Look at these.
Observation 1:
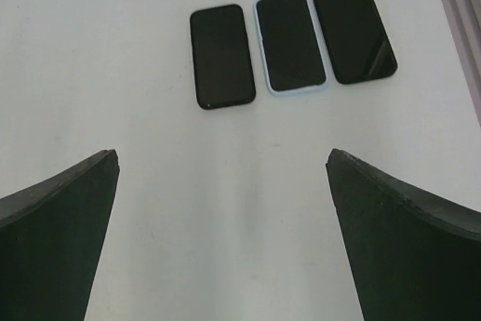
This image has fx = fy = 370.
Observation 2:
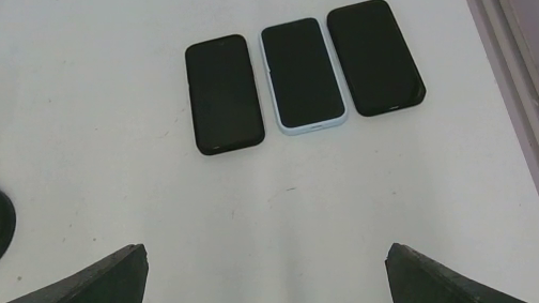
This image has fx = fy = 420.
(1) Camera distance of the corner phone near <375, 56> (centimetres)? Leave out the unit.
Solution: 46.3
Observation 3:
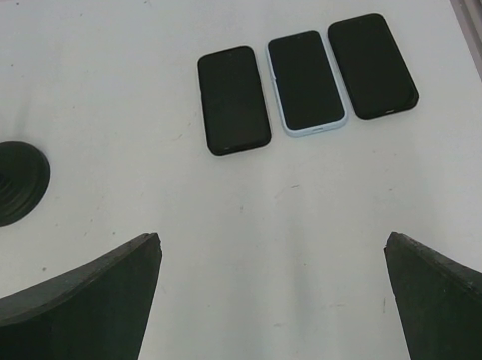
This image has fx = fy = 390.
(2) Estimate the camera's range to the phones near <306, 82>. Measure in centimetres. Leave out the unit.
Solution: 47.2
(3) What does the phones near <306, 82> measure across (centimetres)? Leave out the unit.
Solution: 6.9
